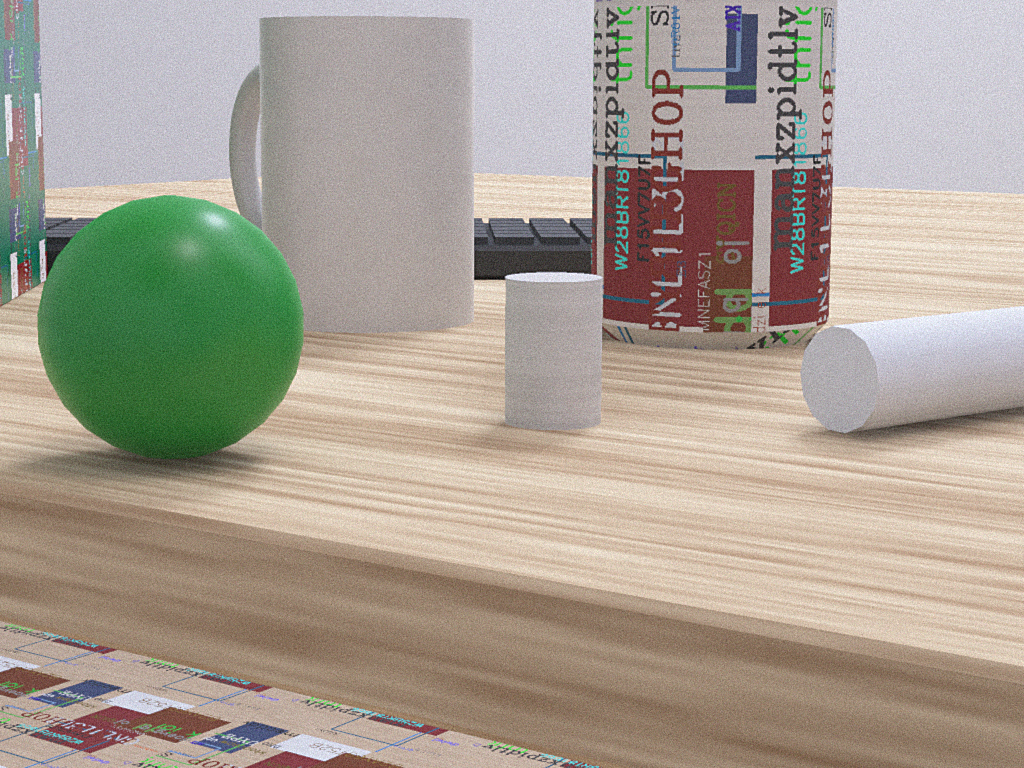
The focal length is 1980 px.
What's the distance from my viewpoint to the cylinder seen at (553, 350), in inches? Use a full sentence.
The camera sees the cylinder seen at (553, 350) at a depth of 18.3 inches.
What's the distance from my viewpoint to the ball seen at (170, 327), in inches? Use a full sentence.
The camera sees the ball seen at (170, 327) at a depth of 15.8 inches.
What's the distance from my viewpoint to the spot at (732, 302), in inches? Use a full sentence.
The camera sees the spot at (732, 302) at a depth of 23.5 inches.
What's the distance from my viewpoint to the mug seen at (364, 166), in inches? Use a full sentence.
The camera sees the mug seen at (364, 166) at a depth of 25.0 inches.
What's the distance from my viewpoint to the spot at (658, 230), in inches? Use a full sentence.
The camera sees the spot at (658, 230) at a depth of 23.6 inches.
